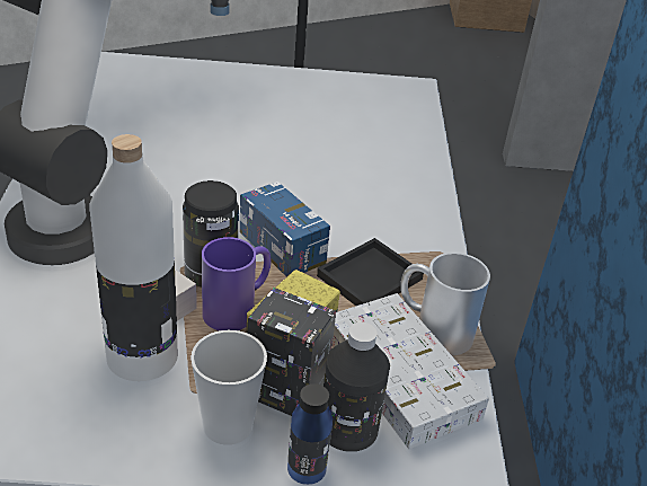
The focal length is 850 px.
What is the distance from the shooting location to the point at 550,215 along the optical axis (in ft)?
9.119

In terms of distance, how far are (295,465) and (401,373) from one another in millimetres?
180

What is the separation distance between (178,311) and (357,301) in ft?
0.791

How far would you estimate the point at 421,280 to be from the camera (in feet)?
4.000

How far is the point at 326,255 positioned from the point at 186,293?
0.222 m

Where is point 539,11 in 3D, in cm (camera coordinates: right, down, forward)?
(68.4, -73.2, 270.2)

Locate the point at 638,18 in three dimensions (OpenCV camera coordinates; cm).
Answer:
(57.8, -41.1, 156.3)

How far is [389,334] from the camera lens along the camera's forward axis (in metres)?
1.072

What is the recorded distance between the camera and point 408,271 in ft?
3.622

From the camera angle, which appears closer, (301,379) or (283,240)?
(301,379)

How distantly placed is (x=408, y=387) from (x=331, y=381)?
12.4cm

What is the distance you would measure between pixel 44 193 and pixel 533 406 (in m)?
1.346

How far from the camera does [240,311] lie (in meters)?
1.091

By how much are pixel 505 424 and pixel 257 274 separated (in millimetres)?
1090

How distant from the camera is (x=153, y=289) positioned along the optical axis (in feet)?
3.116

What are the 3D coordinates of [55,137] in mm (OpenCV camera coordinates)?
(-343, -135, 1088)

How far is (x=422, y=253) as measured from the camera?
127.0 cm

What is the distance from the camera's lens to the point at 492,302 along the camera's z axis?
2.416 m

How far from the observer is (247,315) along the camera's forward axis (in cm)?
108.2
